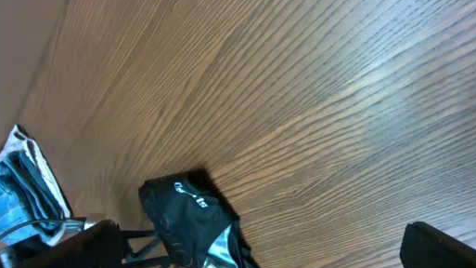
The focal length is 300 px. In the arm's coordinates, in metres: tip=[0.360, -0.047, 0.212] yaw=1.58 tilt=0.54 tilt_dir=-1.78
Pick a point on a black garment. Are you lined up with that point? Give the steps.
Black garment: pixel (191, 214)
Where the gripper would land: (383, 99)
Error right in the picture: about -0.230 m
Error up in the picture: about -0.187 m
Picture right, in the arm's axes = (cos(yaw), sin(yaw)) = (cos(1.58), sin(1.58)) = (-0.009, 1.000)
Picture up, in the arm's axes = (-sin(yaw), cos(yaw)) = (-1.000, -0.009)
Move = error right * picture right + error up * picture up = -0.230 * (-0.009, 1.000) + (-0.187) * (-1.000, -0.009) = (0.189, -0.228) m
Goal = tip + move = (0.360, -0.047) + (0.189, -0.228) = (0.549, -0.275) m
Length of the move = sqrt(0.189^2 + (-0.228)^2) = 0.296 m
Lined up (within 0.02 m)? 0.296 >= 0.02, so no
